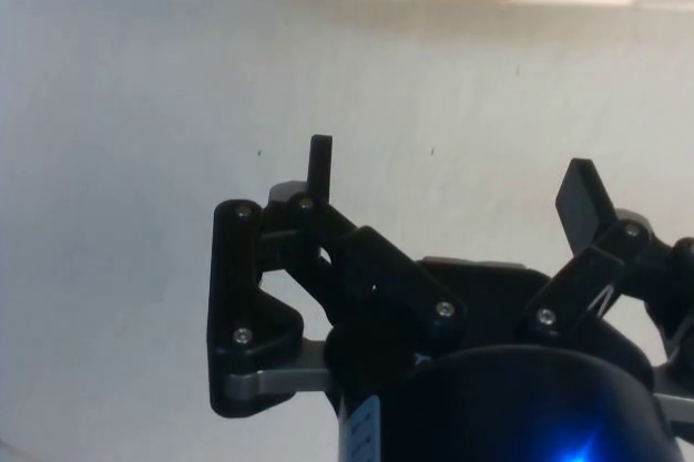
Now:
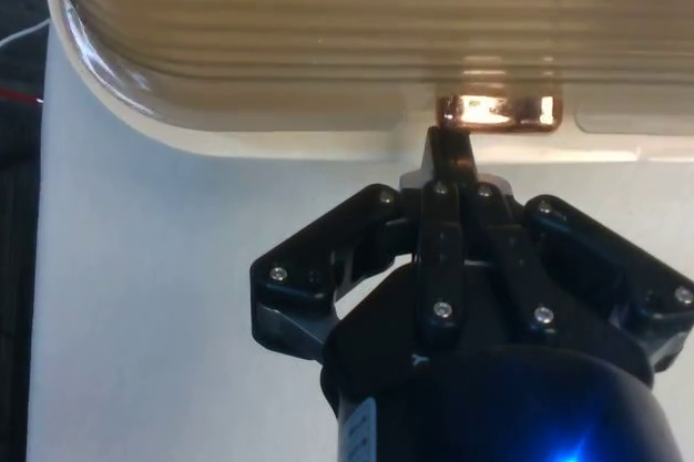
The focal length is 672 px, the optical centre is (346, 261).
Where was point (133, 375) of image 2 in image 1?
[96, 212]
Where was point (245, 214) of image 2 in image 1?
[211, 34]
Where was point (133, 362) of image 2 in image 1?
[95, 199]
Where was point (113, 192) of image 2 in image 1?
[57, 3]
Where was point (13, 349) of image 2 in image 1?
out of view
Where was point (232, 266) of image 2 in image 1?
[198, 95]
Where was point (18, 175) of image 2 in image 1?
out of view
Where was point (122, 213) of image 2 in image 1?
[69, 29]
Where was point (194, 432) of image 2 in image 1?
[165, 273]
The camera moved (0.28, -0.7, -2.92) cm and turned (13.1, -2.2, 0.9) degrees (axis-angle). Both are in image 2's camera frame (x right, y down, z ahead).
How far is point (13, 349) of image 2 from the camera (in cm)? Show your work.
Same point in image 1: out of view, so can't triangulate
Estimated depth ≈ 123.5 cm
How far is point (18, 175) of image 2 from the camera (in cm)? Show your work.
Same point in image 1: out of view, so can't triangulate
Estimated depth ≈ 115.3 cm
